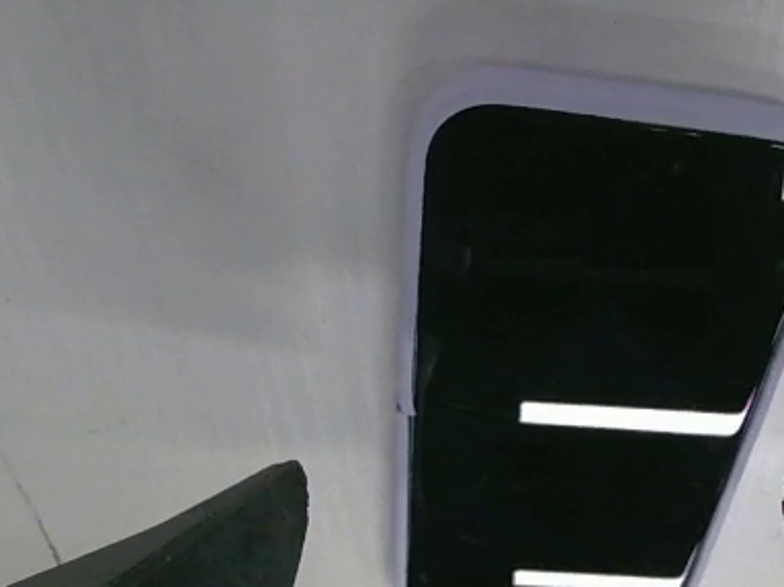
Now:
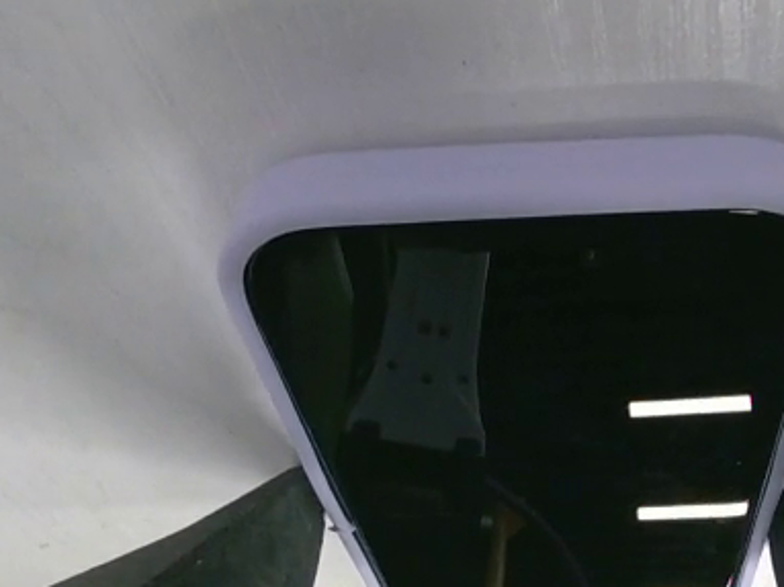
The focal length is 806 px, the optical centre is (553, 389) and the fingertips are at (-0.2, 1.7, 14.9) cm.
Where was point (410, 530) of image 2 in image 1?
[456, 430]
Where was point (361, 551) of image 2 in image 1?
[407, 449]
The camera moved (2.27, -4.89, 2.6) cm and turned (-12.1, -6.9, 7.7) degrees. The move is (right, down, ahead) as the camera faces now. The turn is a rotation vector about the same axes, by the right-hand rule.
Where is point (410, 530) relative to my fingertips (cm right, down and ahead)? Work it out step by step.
Same point in image 1: (456, 430)
Lens distortion: small
With the camera's turn undone = (456, 430) rotated by (12.1, 6.9, -7.7) degrees = (548, 265)
Parallax in y = 265 - 530 = -265 px
Pixels from centre = 265 - 389 = -124 px
Depth = (focal length * move down - pixels from centre * move ahead) / parallax = (806 * (-4.89) - (-124) * 2.6) / (-265) = (-3941.34 - (-322.4)) / (-265) = -3618.94 / (-265) = 13.7 cm
Right of the camera = (x - centre x) * depth / focal length = (410 - 553) * 13.7 / 806 = -2.4 cm
Down from the camera = (y - centre y) * depth / focal length = (530 - 389) * 13.7 / 806 = 2.4 cm
From the fingertips = (right, down, depth) - fingertips = (-2.4, 2.4, 13.7) - (-0.2, 1.7, 14.9) = (-2.2, 0.7, -1.2) cm
Would the fingertips close on that exact spot? maybe
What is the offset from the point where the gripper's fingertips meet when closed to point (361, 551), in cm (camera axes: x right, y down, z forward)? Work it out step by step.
Same point in image 1: (407, 449)
Lens distortion: small
With the camera's turn undone = (407, 449) rotated by (12.1, 6.9, -7.7) degrees = (503, 291)
Parallax in y = 291 - 551 = -260 px
Pixels from centre = 291 - 389 = -98 px
Depth = (focal length * move down - pixels from centre * move ahead) / parallax = (806 * (-4.89) - (-98) * 2.6) / (-260) = (-3941.34 - (-254.8)) / (-260) = -3686.54 / (-260) = 14.2 cm
Right of the camera = (x - centre x) * depth / focal length = (361 - 553) * 14.2 / 806 = -3.4 cm
Down from the camera = (y - centre y) * depth / focal length = (551 - 389) * 14.2 / 806 = 2.9 cm
From the fingertips = (right, down, depth) - fingertips = (-3.4, 2.9, 14.2) - (-0.2, 1.7, 14.9) = (-3.2, 1.2, -0.7) cm
Would the fingertips close on that exact spot? maybe
